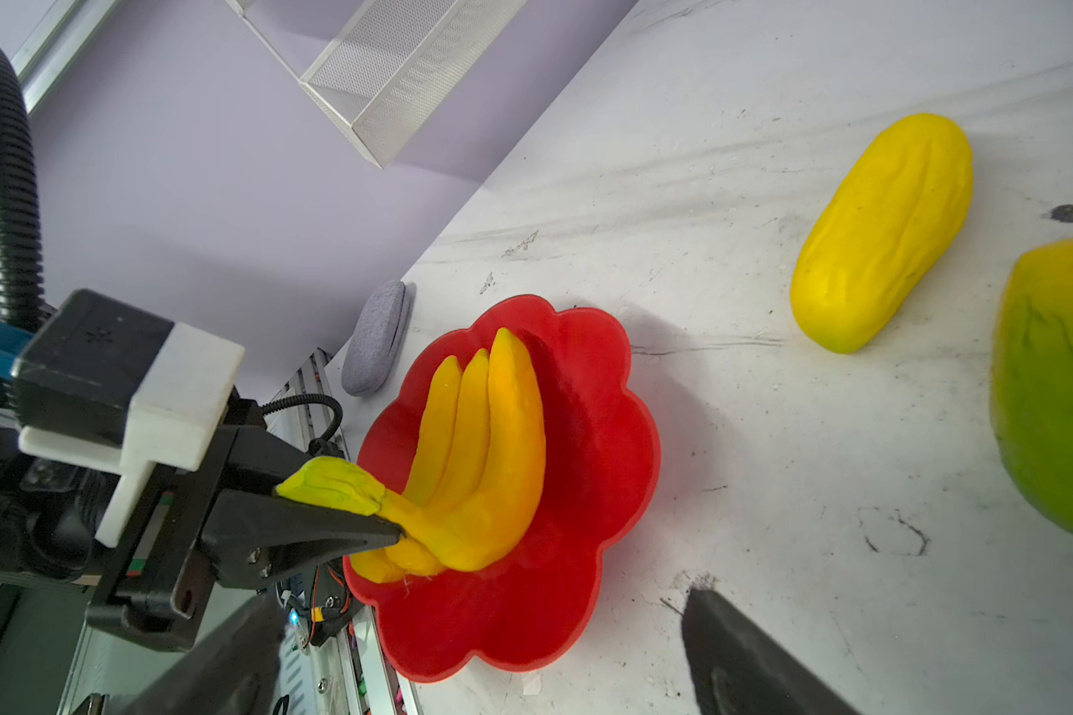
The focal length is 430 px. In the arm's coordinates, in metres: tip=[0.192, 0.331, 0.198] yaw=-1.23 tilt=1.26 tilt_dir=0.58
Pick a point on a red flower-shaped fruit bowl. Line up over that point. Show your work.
Red flower-shaped fruit bowl: pixel (508, 613)
Going straight down, the gripper lands at: (694, 696)
Offset right in the picture ≈ -0.088 m
Offset up in the picture ≈ 0.041 m
Picture right, in the arm's axes = (cos(yaw), sin(yaw)) = (cos(-1.23), sin(-1.23)) = (0.334, -0.942)
Picture up, in the arm's axes = (-sin(yaw), cos(yaw)) = (0.942, 0.334)
Move = offset right × picture right + offset up × picture up = -0.088 × (0.334, -0.942) + 0.041 × (0.942, 0.334) = (0.009, 0.097) m
New position = tip + move = (0.192, 0.331) + (0.009, 0.097) = (0.201, 0.428) m
Length of the move = √(0.009² + 0.097²) = 0.097 m
Lined up before the move (within 0.02 m)? 0.097 ≥ 0.02, so no
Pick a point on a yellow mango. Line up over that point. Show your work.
Yellow mango: pixel (890, 224)
Going straight down, the gripper lands at: (694, 696)
Offset right in the picture ≈ 0.161 m
Offset up in the picture ≈ 0.164 m
Picture right, in the arm's axes = (cos(yaw), sin(yaw)) = (cos(-1.23), sin(-1.23)) = (0.334, -0.942)
Picture up, in the arm's axes = (-sin(yaw), cos(yaw)) = (0.942, 0.334)
Move = offset right × picture right + offset up × picture up = 0.161 × (0.334, -0.942) + 0.164 × (0.942, 0.334) = (0.208, -0.097) m
New position = tip + move = (0.192, 0.331) + (0.208, -0.097) = (0.400, 0.234) m
Length of the move = √(0.208² + (-0.097)²) = 0.230 m
Lined up before the move (within 0.02 m)? 0.230 ≥ 0.02, so no
